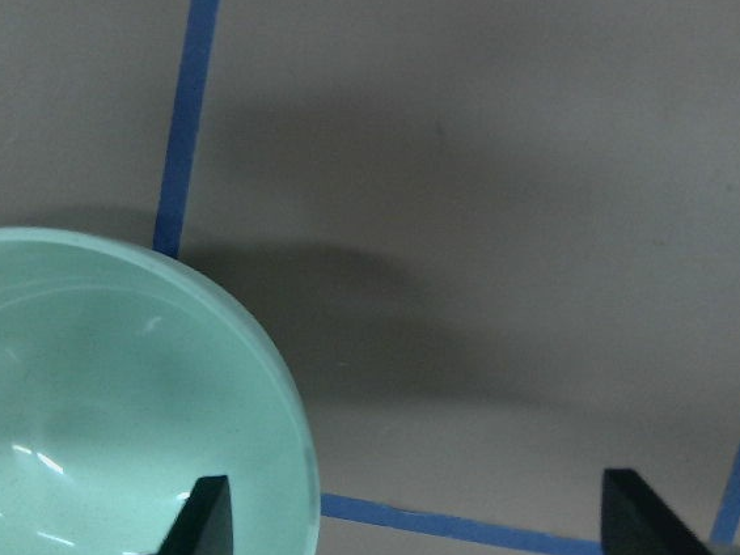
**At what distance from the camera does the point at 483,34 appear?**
21.4 cm

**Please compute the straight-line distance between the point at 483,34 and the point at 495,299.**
9.7 cm

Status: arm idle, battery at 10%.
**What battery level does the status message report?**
10%

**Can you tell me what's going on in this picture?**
A shiny pale green bowl sits at the left on a grey surface marked with blue lines, with dark gripper tips poking in at the bottom edge.

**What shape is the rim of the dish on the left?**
Its rim is a smooth, rounded curve.

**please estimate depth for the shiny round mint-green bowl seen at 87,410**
22.8 cm

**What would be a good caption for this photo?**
A mint-green bowl on a grey surface with blue lines.

